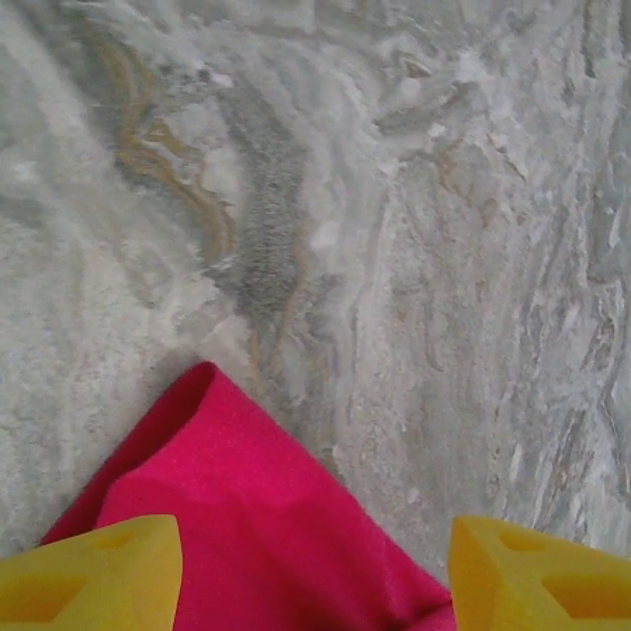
Query: How far do the fingertips need to slide left or right to match up with the red cloth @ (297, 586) in centimetres? Answer in a sentence.
Result: The arm's lateral step to align the jaws with the red cloth is 0.7 cm to the left.
Query: How far is it, along the gripper's heading, from the fingertips to the red cloth in centimetres? Answer in a sentence.
Result: The gripper's remaining advance to be level with the red cloth is 12.1 cm.
Query: How far vertically does the red cloth sit from the gripper's forward line, in the gripper's own frame in centimetres? Answer in a sentence.
Result: Measured in the wrist cam image, the red cloth's vertical distance from the end effector's aim line is 15.3 cm down.
